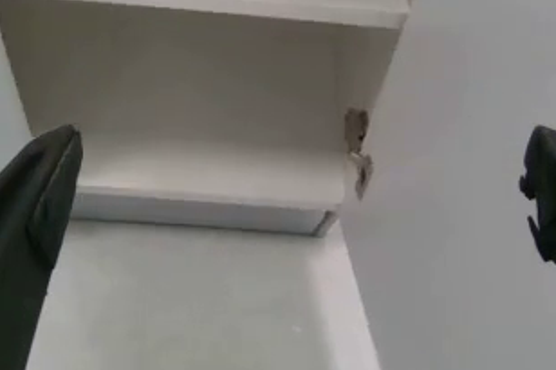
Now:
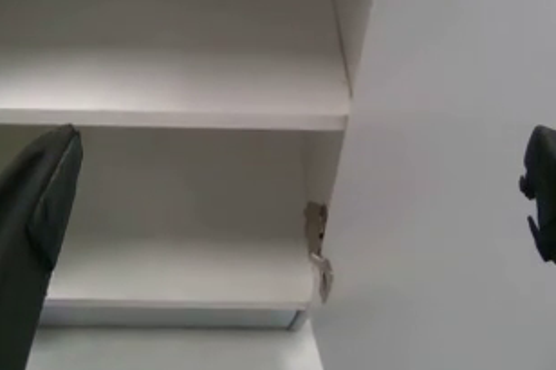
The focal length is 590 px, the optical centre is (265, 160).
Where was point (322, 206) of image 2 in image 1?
[363, 112]
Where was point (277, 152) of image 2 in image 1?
[308, 70]
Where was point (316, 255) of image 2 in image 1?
[356, 153]
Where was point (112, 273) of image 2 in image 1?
[157, 168]
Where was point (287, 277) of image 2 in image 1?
[323, 180]
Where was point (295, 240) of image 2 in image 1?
[333, 145]
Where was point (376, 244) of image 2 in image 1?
[427, 121]
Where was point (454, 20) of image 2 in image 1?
out of view
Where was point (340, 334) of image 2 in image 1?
[374, 221]
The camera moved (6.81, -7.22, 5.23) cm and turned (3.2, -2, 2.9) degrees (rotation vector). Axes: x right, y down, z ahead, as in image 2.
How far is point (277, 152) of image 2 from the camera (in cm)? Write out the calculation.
Same point in image 1: (308, 70)
Lens distortion: small
Corrected for the turn = (308, 70) rotated by (-3.2, 2, -2.9) degrees = (325, 101)
Shift in y = 101 - 152 = -51 px
Pixels from centre = 101 - 160 = -59 px
Depth = (focal length * move down - pixels from centre * move ahead) / shift = (590 * (-7.22) - (-59) * 5.23) / (-51) = (-4259.8 - (-308.57)) / (-51) = -3951.23 / (-51) = 77.5 cm
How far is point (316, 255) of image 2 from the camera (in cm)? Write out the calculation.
Same point in image 1: (356, 153)
Lens distortion: small
Corrected for the turn = (356, 153) rotated by (-3.2, 2, -2.9) degrees = (378, 181)
Shift in y = 181 - 255 = -74 px
Pixels from centre = 181 - 160 = 21 px
Depth = (focal length * move down - pixels from centre * move ahead) / shift = (590 * (-7.22) - 21 * 5.23) / (-74) = (-4259.8 - 109.83) / (-74) = -4369.63 / (-74) = 59.0 cm
